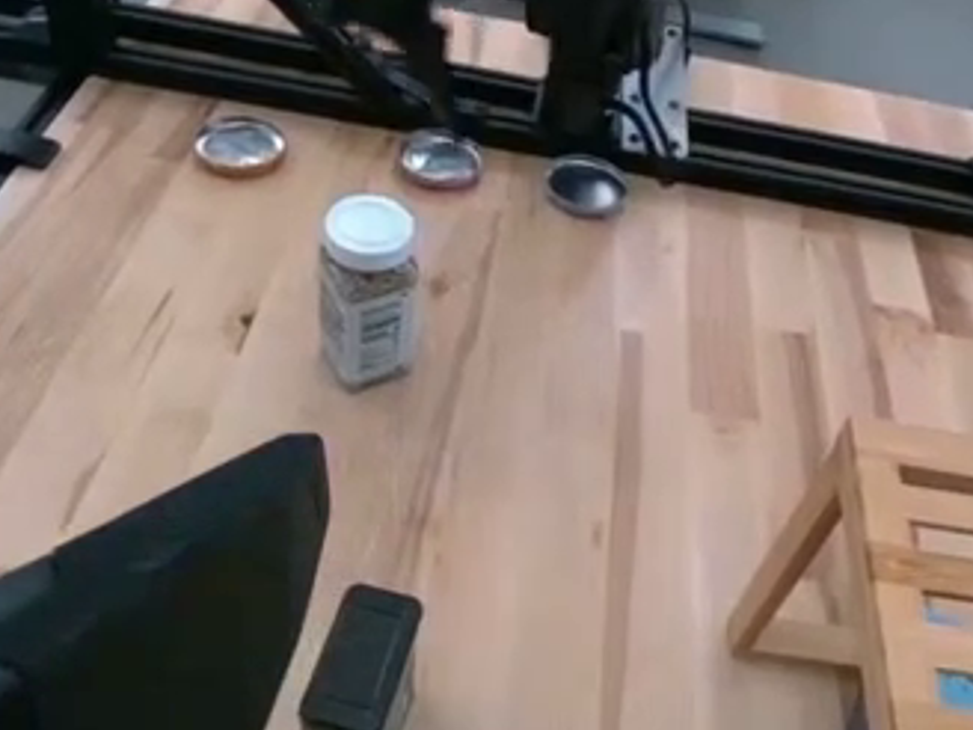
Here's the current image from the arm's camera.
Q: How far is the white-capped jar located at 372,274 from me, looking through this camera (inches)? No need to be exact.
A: 19 inches
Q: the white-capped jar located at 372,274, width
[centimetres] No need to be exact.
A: 5 centimetres
